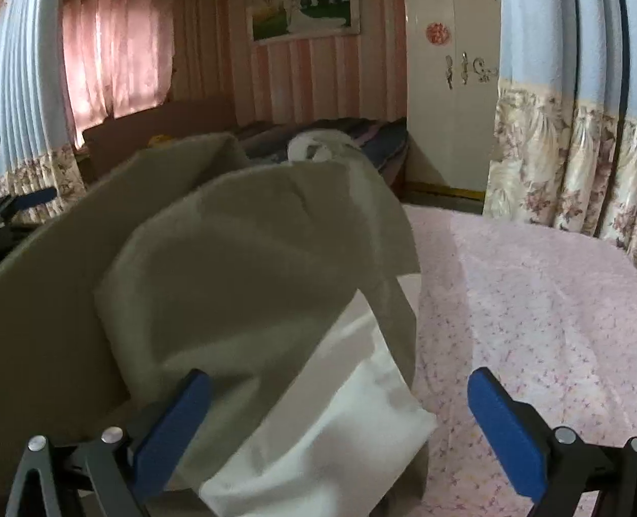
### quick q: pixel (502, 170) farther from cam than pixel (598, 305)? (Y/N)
Y

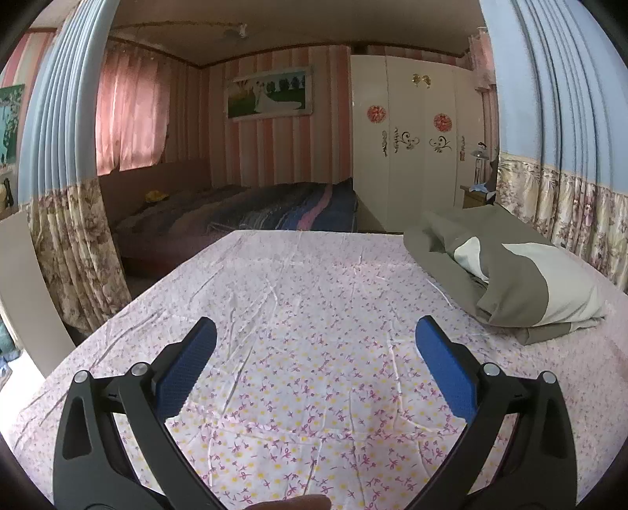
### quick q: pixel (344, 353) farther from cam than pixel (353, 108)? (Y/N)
N

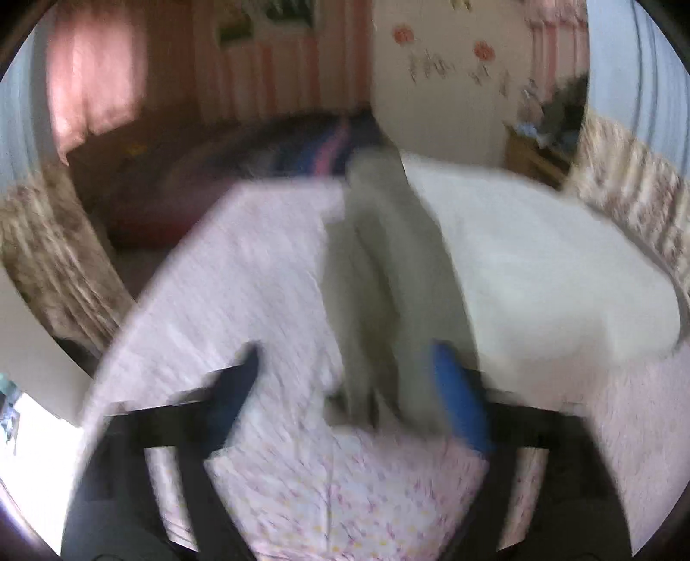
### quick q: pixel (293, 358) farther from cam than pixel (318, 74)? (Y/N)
N

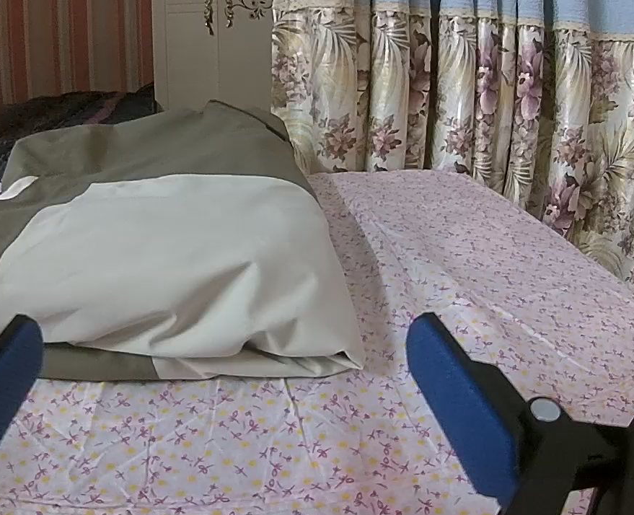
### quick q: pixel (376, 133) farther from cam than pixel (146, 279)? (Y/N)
Y

